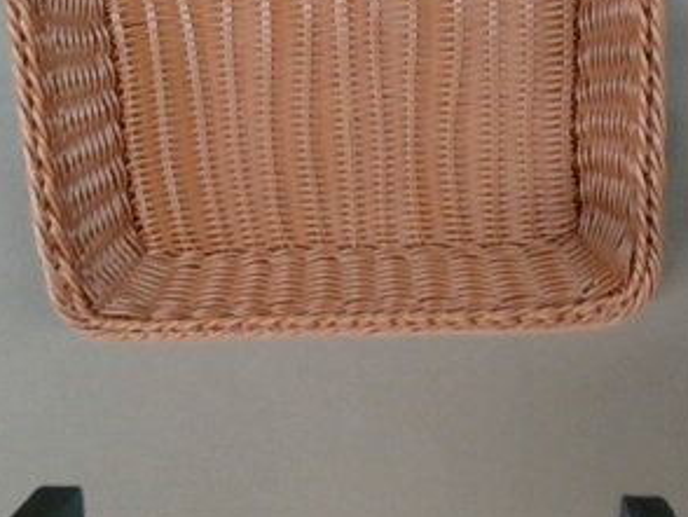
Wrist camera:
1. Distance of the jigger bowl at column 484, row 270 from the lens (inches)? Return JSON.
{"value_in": null}
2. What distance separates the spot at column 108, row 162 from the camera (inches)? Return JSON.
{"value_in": 21.6}
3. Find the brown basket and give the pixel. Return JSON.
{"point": [54, 99]}
